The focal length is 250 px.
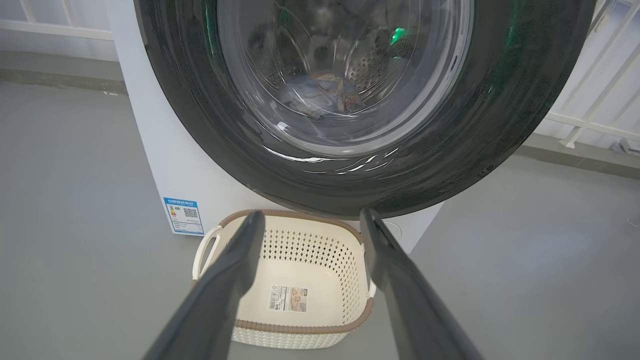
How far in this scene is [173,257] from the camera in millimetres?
516

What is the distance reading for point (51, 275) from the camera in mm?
439

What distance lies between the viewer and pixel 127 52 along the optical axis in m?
0.325

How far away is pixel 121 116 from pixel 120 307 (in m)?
0.695

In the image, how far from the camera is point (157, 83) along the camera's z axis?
34.4 centimetres

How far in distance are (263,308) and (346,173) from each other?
12.25 inches

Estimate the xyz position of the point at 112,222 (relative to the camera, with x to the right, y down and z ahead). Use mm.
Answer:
(-482, 114, 552)

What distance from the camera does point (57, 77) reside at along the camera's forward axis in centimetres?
87.6

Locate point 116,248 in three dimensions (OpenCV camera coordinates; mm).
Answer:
(-434, 161, 508)

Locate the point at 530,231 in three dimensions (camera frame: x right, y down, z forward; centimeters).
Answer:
(68.7, 18.7, 76.0)

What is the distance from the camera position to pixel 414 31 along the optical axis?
311mm

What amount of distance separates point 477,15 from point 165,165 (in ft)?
1.663

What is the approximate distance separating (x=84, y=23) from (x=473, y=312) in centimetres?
161.0

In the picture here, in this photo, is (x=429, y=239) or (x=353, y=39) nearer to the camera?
(x=353, y=39)

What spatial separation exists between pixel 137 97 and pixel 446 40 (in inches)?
17.31

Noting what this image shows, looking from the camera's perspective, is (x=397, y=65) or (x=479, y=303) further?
(x=479, y=303)

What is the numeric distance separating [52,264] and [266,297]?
43.3cm

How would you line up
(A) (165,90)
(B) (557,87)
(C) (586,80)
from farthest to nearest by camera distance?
1. (C) (586,80)
2. (A) (165,90)
3. (B) (557,87)

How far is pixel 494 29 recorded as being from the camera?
25.3 cm

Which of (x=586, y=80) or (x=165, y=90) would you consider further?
(x=586, y=80)

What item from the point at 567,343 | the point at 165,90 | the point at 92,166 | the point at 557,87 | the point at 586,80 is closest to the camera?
the point at 557,87

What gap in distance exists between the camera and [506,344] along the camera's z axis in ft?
1.544

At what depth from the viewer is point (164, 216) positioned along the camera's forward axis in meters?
0.591
